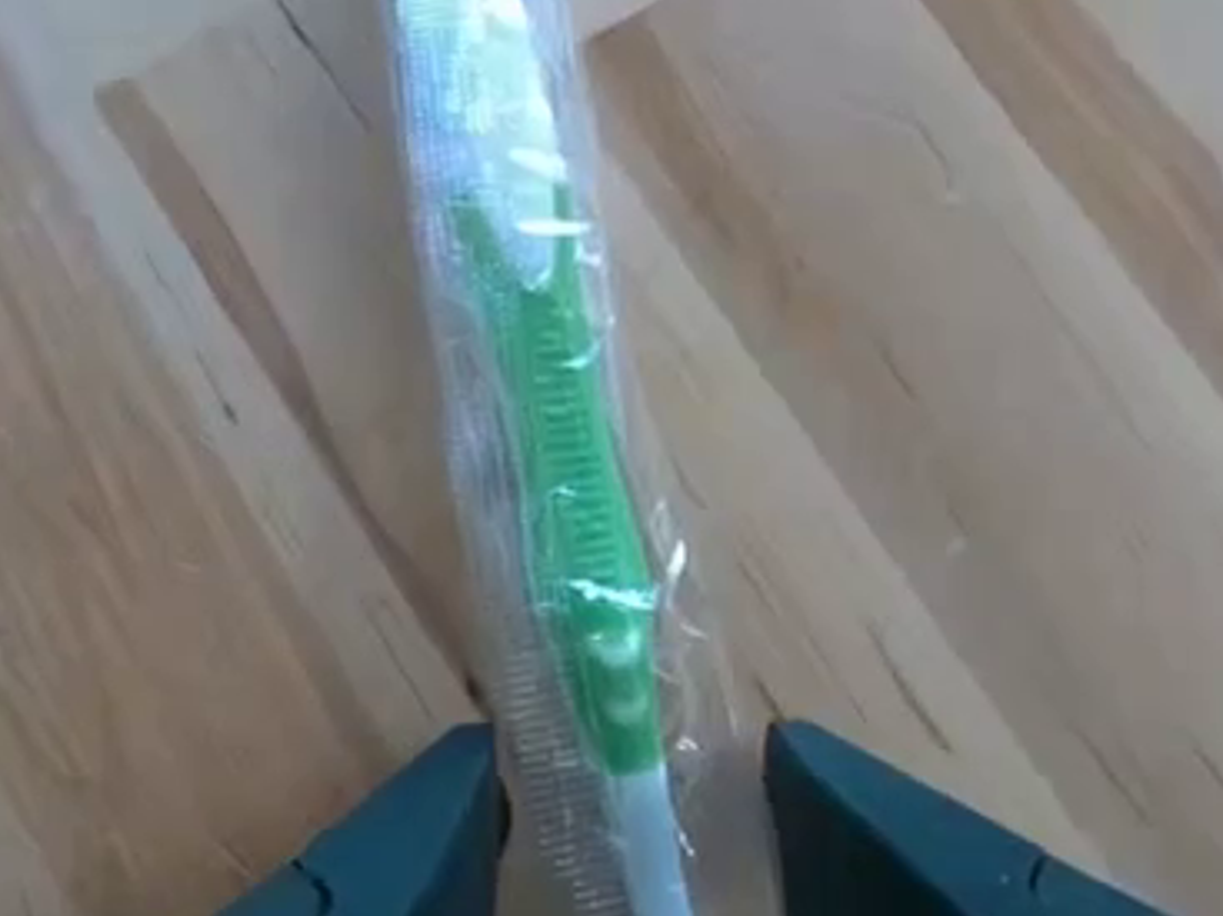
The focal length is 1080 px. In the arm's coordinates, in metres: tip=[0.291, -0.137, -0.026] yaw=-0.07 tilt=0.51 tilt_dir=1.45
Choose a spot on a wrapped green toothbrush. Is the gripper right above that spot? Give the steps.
Wrapped green toothbrush: pixel (554, 477)
Where the gripper would land: (646, 757)
Error right in the image ≈ -0.010 m
Error up in the image ≈ 0.025 m
Image right, in the arm's axes = (cos(yaw), sin(yaw)) = (cos(-0.07), sin(-0.07)) = (0.998, -0.070)
Image up, in the arm's axes = (-sin(yaw), cos(yaw)) = (0.070, 0.998)
Move = error right * image right + error up * image up = -0.010 * (0.998, -0.070) + 0.025 * (0.070, 0.998) = (-0.008, 0.026) m
New position = tip + move = (0.291, -0.137) + (-0.008, 0.026) = (0.283, -0.111) m
Length of the move = sqrt((-0.008)^2 + 0.026^2) = 0.027 m
Lined up (within 0.02 m)? 0.027 >= 0.02, so no
